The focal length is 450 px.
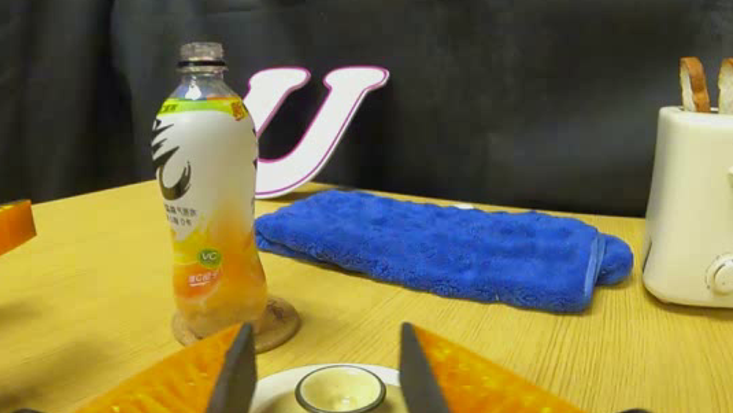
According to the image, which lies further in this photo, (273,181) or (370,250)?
(273,181)

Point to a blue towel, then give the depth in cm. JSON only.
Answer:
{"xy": [441, 253], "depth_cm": 40.3}

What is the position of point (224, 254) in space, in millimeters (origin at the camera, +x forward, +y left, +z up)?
(246, 83, -34)

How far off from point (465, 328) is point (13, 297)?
41.0 centimetres

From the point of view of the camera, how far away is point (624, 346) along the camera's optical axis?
27.0 cm

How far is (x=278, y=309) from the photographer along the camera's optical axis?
1.093 feet

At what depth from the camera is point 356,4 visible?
64.2cm

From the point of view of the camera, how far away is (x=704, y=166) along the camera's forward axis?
258mm

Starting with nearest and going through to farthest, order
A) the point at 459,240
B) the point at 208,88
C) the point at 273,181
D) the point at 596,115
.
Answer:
the point at 208,88, the point at 459,240, the point at 596,115, the point at 273,181

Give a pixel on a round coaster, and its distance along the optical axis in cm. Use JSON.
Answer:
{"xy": [278, 324], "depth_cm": 31.4}

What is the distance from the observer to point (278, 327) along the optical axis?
311mm

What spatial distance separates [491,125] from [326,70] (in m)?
0.305

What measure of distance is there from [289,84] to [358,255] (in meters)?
0.458

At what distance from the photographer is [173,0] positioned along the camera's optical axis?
0.821 meters

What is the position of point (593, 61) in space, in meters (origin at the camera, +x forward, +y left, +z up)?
(0.507, -0.314, 0.210)

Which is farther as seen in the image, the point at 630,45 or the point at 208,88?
the point at 630,45

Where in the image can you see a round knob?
(340, 390)

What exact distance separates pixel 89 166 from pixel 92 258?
70.9cm

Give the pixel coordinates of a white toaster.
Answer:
(726, 202)

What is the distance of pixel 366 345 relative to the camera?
0.301 meters

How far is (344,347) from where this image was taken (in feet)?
0.978

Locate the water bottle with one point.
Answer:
[208, 188]
